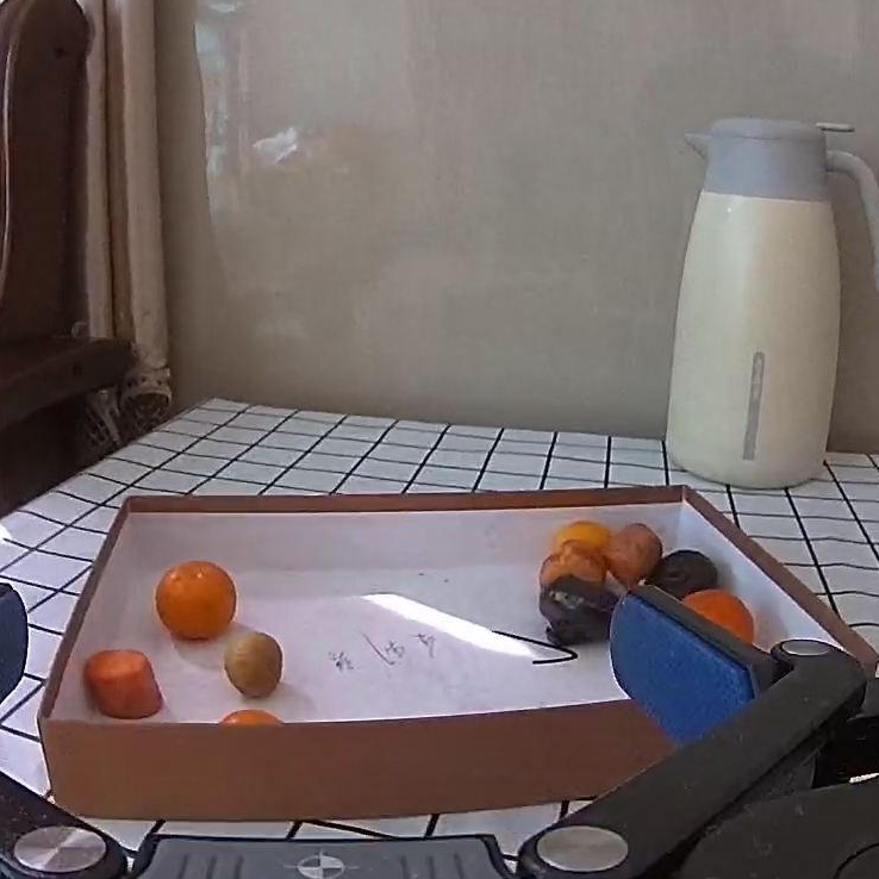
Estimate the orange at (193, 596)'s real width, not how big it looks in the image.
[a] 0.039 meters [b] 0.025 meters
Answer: a
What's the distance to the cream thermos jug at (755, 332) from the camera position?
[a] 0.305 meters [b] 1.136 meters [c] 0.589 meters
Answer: c
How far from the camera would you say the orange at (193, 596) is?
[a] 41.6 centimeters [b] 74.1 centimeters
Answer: a
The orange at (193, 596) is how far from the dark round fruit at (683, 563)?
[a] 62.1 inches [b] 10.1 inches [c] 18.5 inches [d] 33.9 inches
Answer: b
